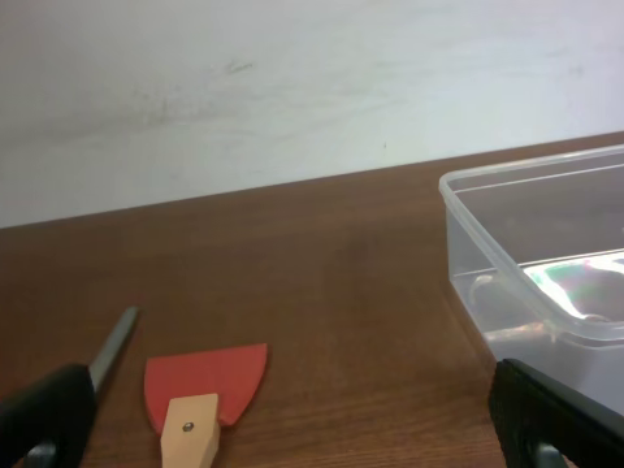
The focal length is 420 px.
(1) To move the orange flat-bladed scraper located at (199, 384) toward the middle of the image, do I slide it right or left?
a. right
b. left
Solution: a
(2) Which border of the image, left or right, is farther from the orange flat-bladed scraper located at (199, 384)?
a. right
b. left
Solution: a
